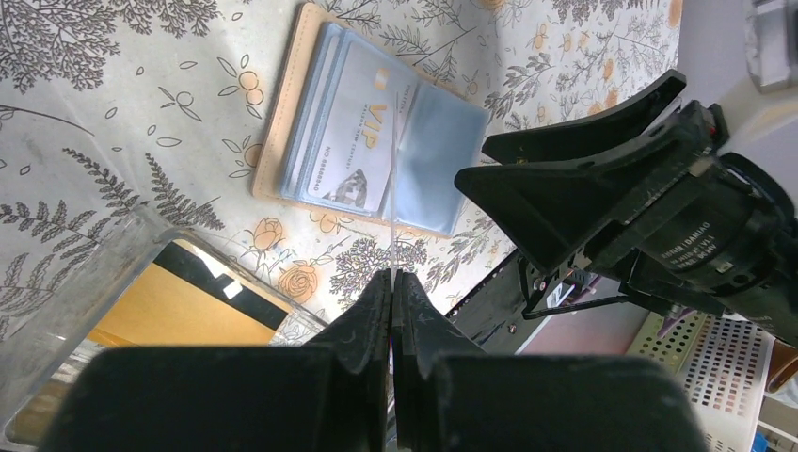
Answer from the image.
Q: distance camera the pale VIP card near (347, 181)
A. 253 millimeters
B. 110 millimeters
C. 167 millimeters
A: A
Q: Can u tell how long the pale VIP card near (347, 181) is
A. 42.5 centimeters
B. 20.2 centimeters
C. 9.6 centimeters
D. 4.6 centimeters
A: C
